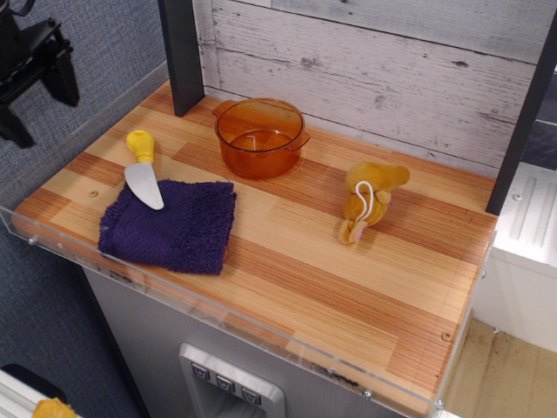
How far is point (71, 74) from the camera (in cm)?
42.5
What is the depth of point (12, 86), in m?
0.393
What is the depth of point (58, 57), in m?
0.408
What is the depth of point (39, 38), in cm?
39.5
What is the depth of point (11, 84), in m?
0.394
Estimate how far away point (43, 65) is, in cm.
40.9
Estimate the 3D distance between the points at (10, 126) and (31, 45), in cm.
6.2
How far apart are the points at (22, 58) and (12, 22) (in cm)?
2.7
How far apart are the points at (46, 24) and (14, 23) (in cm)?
4.1
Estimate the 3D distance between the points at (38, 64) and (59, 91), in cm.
3.4
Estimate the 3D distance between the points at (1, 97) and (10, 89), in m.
0.010
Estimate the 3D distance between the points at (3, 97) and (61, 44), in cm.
6.4
